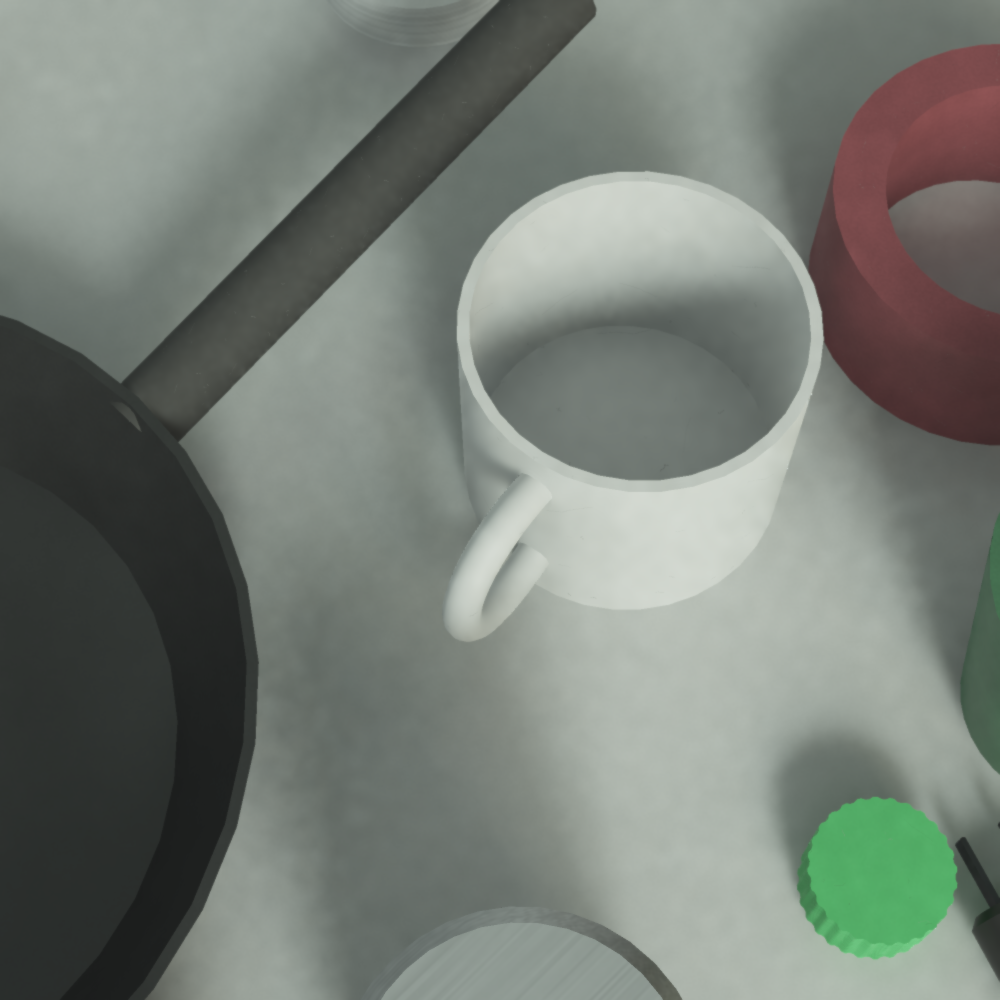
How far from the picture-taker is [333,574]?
0.517m

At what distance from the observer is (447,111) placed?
502mm

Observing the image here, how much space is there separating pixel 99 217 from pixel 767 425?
0.213m

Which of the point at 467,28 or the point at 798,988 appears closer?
the point at 798,988

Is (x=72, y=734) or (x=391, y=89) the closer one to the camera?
(x=72, y=734)

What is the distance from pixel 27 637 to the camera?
506 millimetres

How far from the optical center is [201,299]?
55.3 centimetres

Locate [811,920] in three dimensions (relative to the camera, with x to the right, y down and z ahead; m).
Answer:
(0.080, 0.108, 0.475)

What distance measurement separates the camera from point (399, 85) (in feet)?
1.916

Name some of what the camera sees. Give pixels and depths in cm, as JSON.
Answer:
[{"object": "cap", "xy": [876, 878], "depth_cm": 46.2}]

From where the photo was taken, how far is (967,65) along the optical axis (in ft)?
1.730

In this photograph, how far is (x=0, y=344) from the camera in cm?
50.2

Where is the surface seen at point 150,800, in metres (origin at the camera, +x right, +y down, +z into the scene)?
(-0.092, 0.079, 0.487)

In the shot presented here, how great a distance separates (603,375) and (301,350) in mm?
89

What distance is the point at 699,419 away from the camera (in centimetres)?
53.1

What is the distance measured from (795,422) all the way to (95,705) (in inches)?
7.93

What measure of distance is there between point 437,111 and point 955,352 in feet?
0.504

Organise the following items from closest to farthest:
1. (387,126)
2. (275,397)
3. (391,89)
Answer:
(387,126) < (275,397) < (391,89)
